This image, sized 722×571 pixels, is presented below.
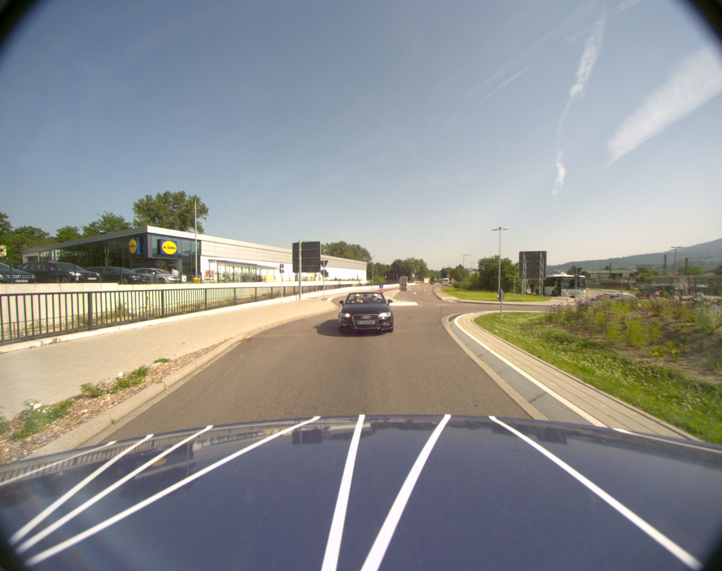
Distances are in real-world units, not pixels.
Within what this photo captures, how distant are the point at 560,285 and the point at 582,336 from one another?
35.5 m

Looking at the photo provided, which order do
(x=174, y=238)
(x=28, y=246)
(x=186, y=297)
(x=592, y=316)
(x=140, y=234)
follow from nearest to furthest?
(x=592, y=316) < (x=186, y=297) < (x=140, y=234) < (x=174, y=238) < (x=28, y=246)

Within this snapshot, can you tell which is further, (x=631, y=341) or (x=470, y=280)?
(x=470, y=280)

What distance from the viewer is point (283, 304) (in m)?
20.2

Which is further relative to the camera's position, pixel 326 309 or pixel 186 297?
pixel 186 297

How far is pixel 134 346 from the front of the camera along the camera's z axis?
696 cm

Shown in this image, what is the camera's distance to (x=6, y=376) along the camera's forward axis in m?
4.77

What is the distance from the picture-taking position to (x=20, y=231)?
55206 mm

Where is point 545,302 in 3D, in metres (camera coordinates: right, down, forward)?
(19.87, 1.53, 27.52)

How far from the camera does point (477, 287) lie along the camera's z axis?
53.7m

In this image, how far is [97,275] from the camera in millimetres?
15436

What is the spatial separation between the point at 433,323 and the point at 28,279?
19965mm

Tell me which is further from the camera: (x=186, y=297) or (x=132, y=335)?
(x=186, y=297)

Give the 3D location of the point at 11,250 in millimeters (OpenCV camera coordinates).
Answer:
(-71374, -7663, 51556)

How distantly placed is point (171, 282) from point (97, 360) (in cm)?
1839

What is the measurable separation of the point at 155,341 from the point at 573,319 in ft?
46.8

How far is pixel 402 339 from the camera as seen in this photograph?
800 cm

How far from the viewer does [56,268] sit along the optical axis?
531 inches

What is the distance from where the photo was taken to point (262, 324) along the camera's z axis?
1077 centimetres

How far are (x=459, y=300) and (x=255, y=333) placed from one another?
1084 inches

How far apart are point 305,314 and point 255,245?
36.3m

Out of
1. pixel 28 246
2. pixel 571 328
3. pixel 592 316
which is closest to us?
pixel 571 328

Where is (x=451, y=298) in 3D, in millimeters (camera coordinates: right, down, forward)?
(12453, 1368, 35427)
